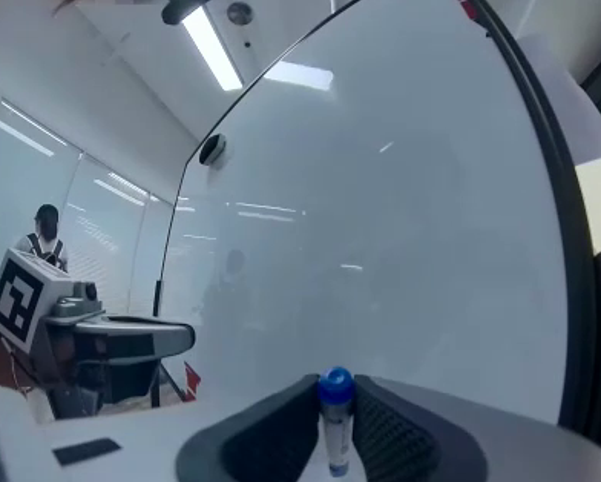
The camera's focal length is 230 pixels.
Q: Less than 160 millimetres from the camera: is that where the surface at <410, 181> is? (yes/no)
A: No
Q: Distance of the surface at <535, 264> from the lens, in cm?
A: 10.7
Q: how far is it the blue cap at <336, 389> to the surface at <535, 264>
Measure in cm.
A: 15.1
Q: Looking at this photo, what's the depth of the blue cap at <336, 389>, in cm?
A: 9.0
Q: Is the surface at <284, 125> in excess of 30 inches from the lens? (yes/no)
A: No
